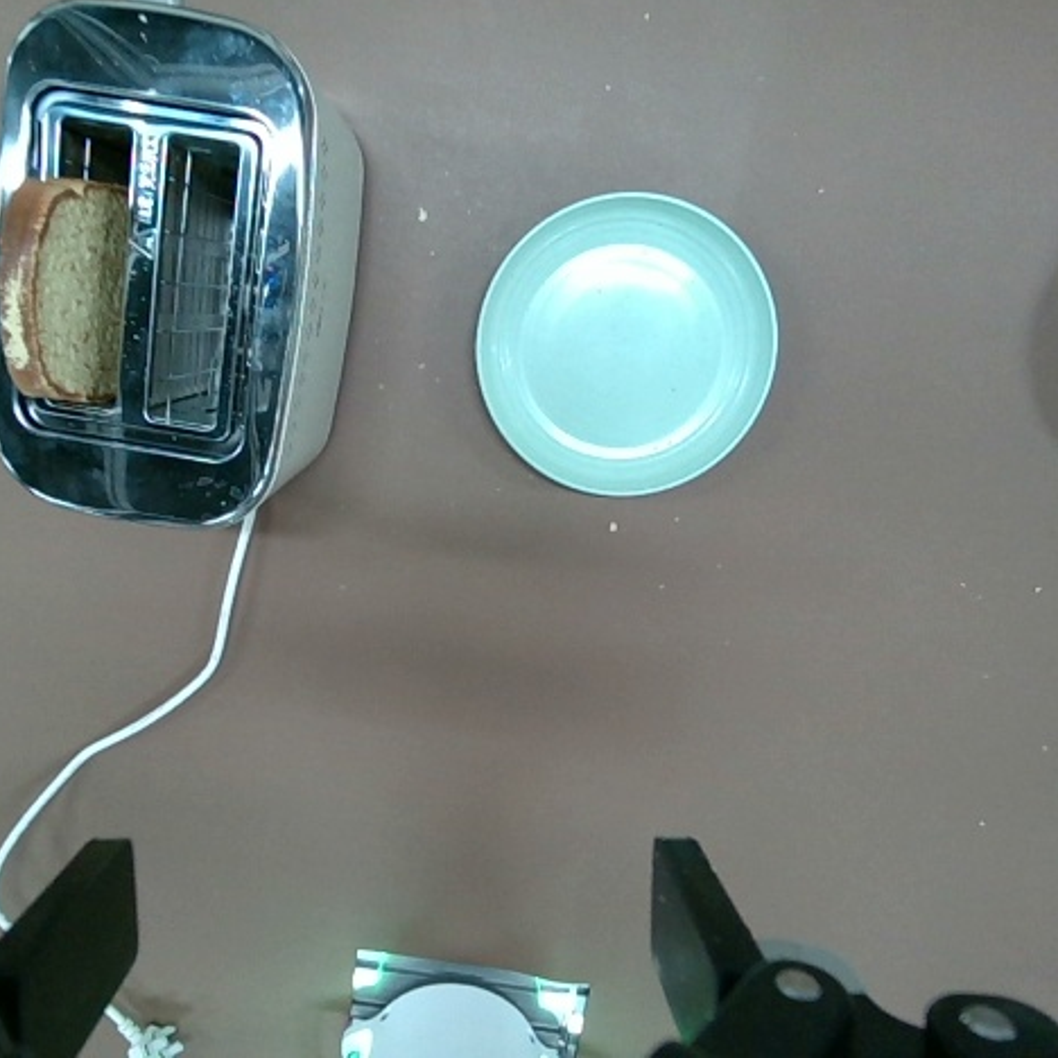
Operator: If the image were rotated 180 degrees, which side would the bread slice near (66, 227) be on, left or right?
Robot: Right
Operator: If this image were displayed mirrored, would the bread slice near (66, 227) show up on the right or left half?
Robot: Right
